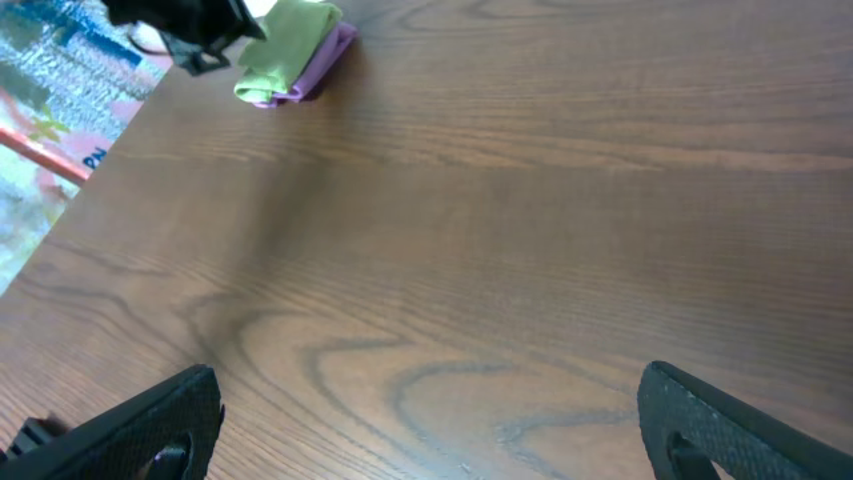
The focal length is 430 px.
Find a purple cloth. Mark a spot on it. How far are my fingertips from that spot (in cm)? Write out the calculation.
Where the fingertips would meet: at (421, 397), depth ≈ 9.5 cm
Purple cloth: at (341, 35), depth ≈ 63.6 cm
Ahead = object depth - fingertip depth = 63.6 - 9.5 = 54.1 cm
Right of the fingertips ≈ -11.9 cm
Down from the fingertips ≈ -33.4 cm
Straight-line distance = √(ahead² + right² + down²) = √(54.1² + (-11.9)² + (-33.4)²) = 64.7 cm
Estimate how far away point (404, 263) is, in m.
0.401
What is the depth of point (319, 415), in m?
0.363
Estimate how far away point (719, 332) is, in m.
0.270
